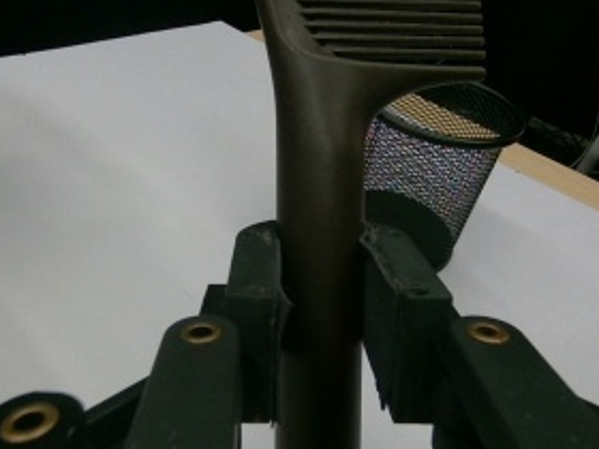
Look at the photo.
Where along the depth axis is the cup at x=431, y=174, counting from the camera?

Depth: 23.7 centimetres.

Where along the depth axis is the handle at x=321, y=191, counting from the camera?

Depth: 8.3 centimetres.

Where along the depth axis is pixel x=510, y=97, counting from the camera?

Depth: 160.8 centimetres.

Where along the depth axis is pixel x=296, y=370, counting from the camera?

Depth: 8.7 centimetres.

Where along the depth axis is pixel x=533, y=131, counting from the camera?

Depth: 186.0 centimetres.

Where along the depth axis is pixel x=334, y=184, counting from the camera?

Depth: 8.3 centimetres.

